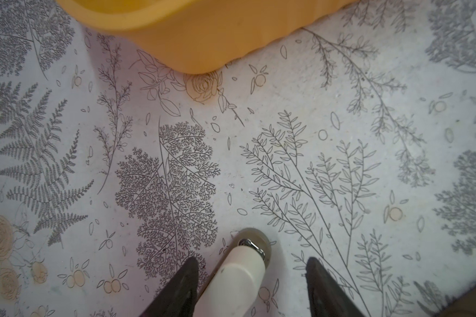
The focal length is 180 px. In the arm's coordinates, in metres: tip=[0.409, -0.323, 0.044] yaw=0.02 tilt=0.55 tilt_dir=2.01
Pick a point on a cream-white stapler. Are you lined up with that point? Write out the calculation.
Cream-white stapler: pixel (240, 275)
Going straight down, the gripper lands at: (252, 267)
Offset right in the picture ≈ -0.004 m
Offset up in the picture ≈ 0.000 m
Picture right, in the arm's axes = (cos(yaw), sin(yaw)) = (cos(0.02), sin(0.02)) = (1.000, 0.020)
Picture up, in the arm's axes = (-sin(yaw), cos(yaw)) = (-0.020, 1.000)
Move = offset right × picture right + offset up × picture up = -0.004 × (1.000, 0.020) + 0.000 × (-0.020, 1.000) = (-0.004, 0.000) m
New position = tip + move = (0.409, -0.323) + (-0.004, 0.000) = (0.405, -0.323) m
Length of the move = √((-0.004)² + 0.000²) = 0.004 m
Lined up (within 0.02 m)? 0.004 < 0.02, so yes
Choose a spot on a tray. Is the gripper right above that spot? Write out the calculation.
Tray: pixel (198, 33)
Going straight down, the gripper lands at: (252, 267)
Offset right in the picture ≈ -0.021 m
Offset up in the picture ≈ 0.106 m
Picture right, in the arm's axes = (cos(yaw), sin(yaw)) = (cos(0.02), sin(0.02)) = (1.000, 0.020)
Picture up, in the arm's axes = (-sin(yaw), cos(yaw)) = (-0.020, 1.000)
Move = offset right × picture right + offset up × picture up = -0.021 × (1.000, 0.020) + 0.106 × (-0.020, 1.000) = (-0.023, 0.106) m
New position = tip + move = (0.409, -0.323) + (-0.023, 0.106) = (0.386, -0.217) m
Length of the move = √((-0.023)² + 0.106²) = 0.108 m
Lined up (within 0.02 m)? 0.108 ≥ 0.02, so no
